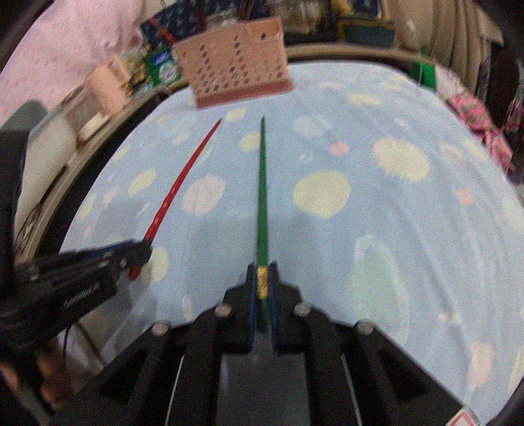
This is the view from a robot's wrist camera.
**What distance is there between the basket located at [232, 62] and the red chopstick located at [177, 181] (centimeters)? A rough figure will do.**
23 cm

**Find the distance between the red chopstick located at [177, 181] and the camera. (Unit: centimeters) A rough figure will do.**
20 cm

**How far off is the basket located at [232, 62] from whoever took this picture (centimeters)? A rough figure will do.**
26 cm

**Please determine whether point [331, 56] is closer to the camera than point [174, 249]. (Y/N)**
N

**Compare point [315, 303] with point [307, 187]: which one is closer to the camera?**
point [315, 303]

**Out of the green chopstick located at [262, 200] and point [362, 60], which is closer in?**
the green chopstick located at [262, 200]

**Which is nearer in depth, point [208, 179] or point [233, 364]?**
point [233, 364]

